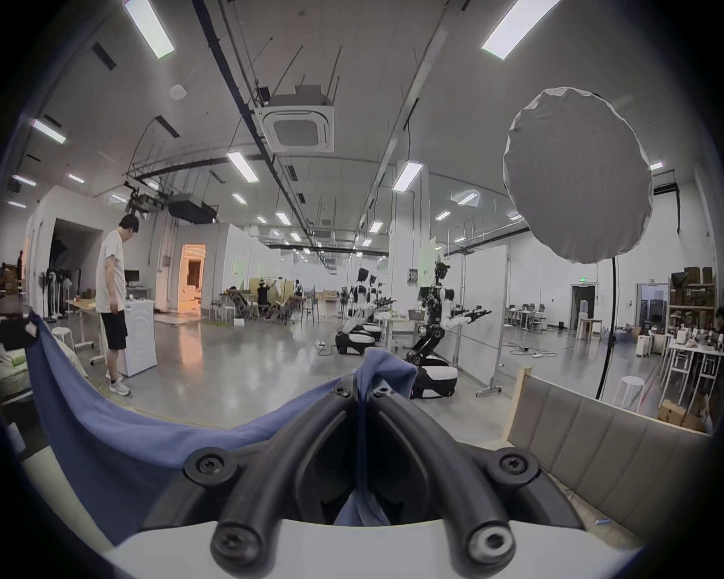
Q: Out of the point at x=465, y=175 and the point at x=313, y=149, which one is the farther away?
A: the point at x=465, y=175
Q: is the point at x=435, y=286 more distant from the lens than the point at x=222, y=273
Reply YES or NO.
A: NO
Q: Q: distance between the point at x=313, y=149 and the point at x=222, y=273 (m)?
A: 5.24 meters
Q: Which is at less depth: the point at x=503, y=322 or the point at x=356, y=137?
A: the point at x=503, y=322
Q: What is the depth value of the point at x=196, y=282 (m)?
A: 6.18 meters
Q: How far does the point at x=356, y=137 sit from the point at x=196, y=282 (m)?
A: 7.08 meters
